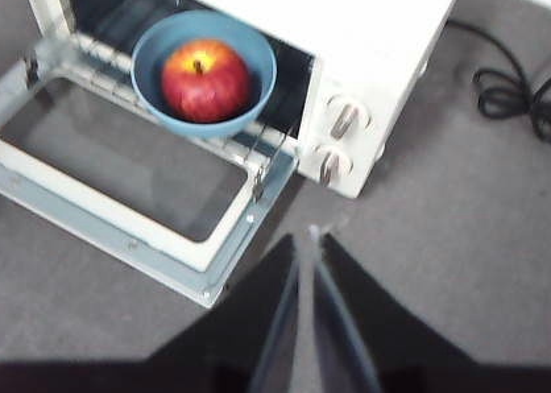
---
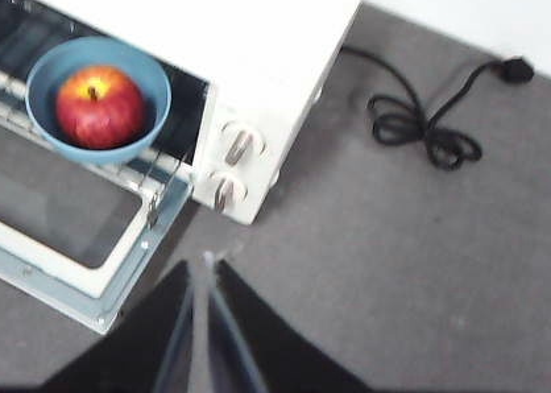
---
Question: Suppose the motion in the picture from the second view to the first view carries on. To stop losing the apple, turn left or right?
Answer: Right

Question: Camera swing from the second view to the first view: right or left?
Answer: Left

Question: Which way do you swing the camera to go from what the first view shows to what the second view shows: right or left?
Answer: Right

